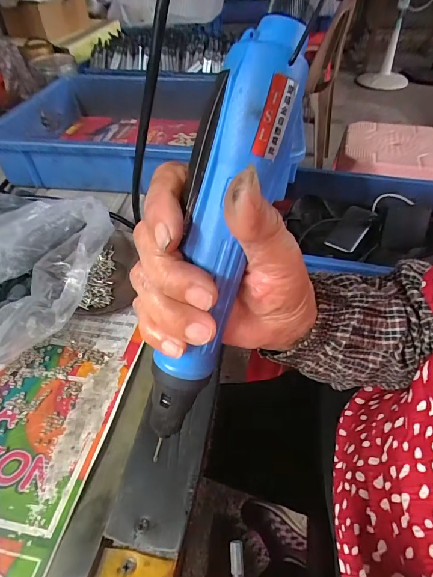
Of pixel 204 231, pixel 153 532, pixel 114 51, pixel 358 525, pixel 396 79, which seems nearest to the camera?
pixel 204 231

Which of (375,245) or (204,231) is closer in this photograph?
(204,231)

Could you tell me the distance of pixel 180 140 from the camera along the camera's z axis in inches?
24.79

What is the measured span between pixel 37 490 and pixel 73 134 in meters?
0.635

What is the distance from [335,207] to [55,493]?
643 millimetres

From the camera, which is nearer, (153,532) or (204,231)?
(204,231)

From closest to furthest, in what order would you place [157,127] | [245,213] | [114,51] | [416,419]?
1. [245,213]
2. [416,419]
3. [157,127]
4. [114,51]

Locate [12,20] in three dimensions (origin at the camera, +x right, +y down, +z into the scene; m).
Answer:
(-0.454, -0.596, 0.778)

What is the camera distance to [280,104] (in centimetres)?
13.8

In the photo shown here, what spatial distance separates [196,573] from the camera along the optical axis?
71.2 cm

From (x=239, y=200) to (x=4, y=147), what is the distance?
1.531ft

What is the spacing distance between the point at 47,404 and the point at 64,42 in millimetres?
920

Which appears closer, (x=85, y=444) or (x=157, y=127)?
(x=85, y=444)

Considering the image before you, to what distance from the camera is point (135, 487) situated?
0.752ft

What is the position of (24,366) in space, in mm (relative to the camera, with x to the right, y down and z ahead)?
(-167, 68, 305)

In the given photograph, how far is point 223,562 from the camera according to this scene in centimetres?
72.3

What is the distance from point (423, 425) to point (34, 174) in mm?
539

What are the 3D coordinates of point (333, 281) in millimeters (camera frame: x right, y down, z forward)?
(81, -5, 241)

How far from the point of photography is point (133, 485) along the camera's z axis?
230mm

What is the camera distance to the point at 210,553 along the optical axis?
2.416ft

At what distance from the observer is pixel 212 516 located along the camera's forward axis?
2.523 ft

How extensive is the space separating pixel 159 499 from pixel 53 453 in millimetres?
87

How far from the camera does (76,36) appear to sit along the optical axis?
851 mm
